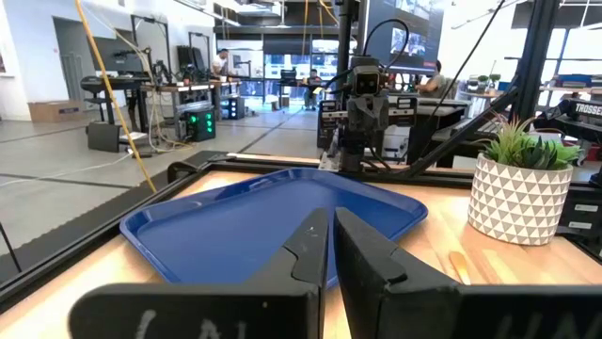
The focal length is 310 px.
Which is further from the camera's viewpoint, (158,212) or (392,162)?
(392,162)

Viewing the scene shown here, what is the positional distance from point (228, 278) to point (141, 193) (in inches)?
106.41

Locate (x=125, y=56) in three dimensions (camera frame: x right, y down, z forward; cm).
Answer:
(-226.5, -148.1, 384.0)

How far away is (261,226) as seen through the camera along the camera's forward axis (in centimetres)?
51.6

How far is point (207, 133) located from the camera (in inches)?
188.78

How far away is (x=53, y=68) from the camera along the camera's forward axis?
5.14 m

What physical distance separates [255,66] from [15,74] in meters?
3.86

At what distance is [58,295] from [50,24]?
6654mm

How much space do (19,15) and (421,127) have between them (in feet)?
21.36

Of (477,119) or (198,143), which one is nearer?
(477,119)

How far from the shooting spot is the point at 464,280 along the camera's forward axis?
39.2 centimetres

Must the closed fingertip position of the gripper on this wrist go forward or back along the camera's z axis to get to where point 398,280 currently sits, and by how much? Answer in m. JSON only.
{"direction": "back", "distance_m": 0.051}

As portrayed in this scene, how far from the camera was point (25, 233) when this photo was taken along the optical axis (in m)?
2.04

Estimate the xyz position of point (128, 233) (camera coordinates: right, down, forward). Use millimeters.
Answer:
(-254, 88, 439)

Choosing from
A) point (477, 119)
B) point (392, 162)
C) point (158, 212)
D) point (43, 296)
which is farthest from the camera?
point (392, 162)

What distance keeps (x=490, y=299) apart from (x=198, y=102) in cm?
539.2

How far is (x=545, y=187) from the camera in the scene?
0.45m

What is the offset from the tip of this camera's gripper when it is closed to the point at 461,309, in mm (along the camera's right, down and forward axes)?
(9, -3, -73)

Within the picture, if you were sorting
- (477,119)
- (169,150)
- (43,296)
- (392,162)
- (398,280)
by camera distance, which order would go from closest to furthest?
(398,280)
(43,296)
(477,119)
(392,162)
(169,150)

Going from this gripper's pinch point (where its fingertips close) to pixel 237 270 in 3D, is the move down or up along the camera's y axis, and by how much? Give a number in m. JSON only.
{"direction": "down", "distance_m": 0.110}

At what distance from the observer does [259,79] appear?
583.1 centimetres

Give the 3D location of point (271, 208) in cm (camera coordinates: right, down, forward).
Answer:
(-6.2, 6.9, 58.9)

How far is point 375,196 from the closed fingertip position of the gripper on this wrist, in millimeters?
561

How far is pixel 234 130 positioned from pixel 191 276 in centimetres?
517.0

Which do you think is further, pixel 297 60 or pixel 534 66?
pixel 297 60

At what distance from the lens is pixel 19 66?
480.9 cm

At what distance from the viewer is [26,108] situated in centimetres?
502.6
